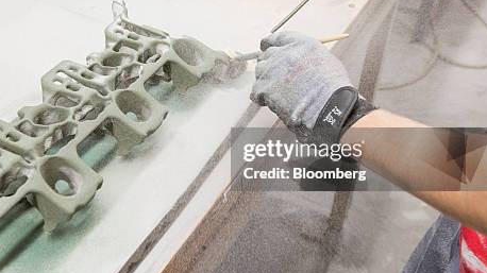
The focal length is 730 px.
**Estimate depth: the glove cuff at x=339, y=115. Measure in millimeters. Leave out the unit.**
805

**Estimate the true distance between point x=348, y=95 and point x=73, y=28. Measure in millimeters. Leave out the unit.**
428

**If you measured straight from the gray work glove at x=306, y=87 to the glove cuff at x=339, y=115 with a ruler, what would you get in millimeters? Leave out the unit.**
53

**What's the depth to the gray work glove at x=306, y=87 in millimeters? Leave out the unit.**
836

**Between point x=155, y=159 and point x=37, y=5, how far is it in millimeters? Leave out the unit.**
388

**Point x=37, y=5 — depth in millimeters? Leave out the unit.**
1113

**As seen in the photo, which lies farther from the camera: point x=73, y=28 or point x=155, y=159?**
point x=73, y=28

